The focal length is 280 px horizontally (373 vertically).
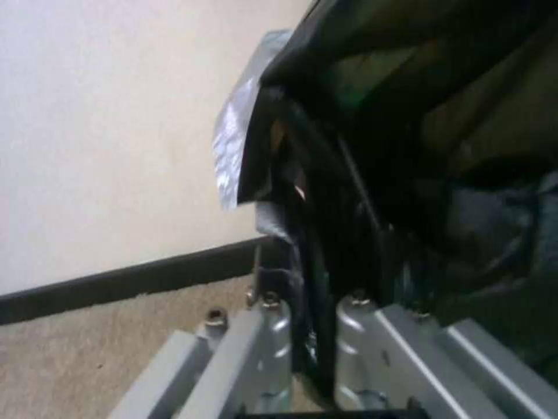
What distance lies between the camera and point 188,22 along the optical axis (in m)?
0.313

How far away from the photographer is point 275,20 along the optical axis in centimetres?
31.6

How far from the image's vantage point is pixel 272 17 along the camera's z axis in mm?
314

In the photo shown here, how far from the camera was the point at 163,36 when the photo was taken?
31.9 cm

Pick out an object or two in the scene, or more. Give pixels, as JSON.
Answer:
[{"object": "film", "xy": [326, 191]}]
